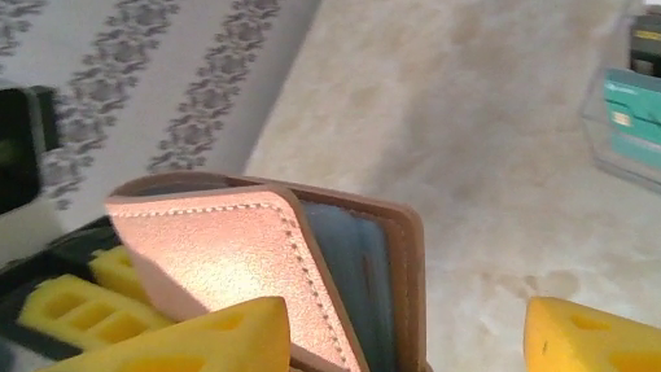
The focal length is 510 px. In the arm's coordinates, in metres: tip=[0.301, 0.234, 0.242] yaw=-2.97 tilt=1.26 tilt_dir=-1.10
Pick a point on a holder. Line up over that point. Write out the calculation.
Holder: at (268, 266)
Where the gripper would land: below the image
Error right in the image ≈ -0.026 m
Error up in the image ≈ 0.014 m
Image right, in the arm's axes = (cos(yaw), sin(yaw)) = (cos(-2.97), sin(-2.97)) = (-0.985, -0.171)
Image up, in the arm's axes = (-sin(yaw), cos(yaw)) = (0.171, -0.985)
Move = error right × image right + error up × image up = -0.026 × (-0.985, -0.171) + 0.014 × (0.171, -0.985) = (0.028, -0.009) m
Goal = tip + move = (0.301, 0.234) + (0.028, -0.009) = (0.329, 0.225) m
Distance to move = √(0.028² + (-0.009)²) = 0.029 m
Already lined up (within 0.02 m)? 0.029 ≥ 0.02, so no
